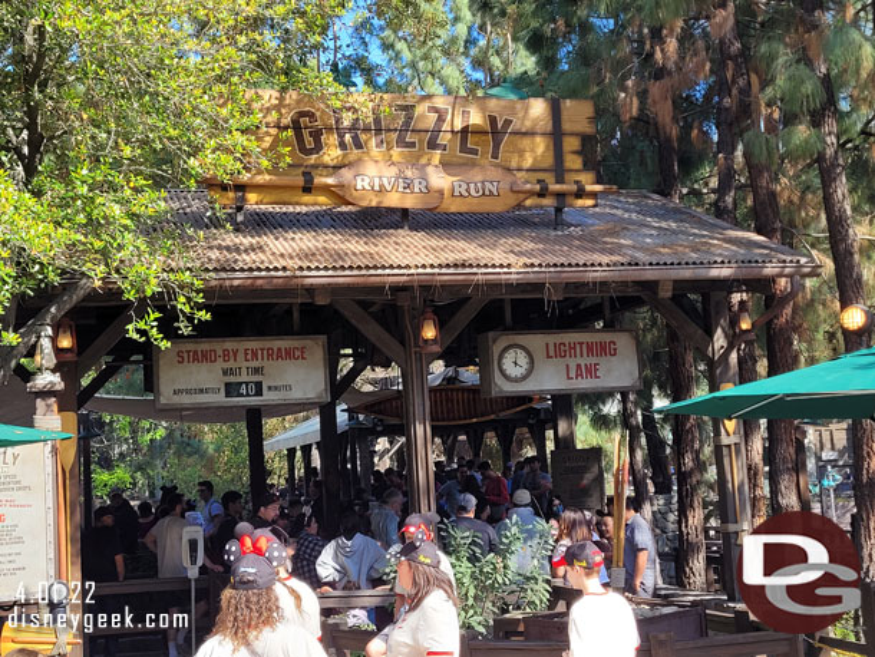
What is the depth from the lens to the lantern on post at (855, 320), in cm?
904.7
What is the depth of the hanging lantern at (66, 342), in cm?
996.9
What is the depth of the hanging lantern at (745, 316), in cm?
1151.6
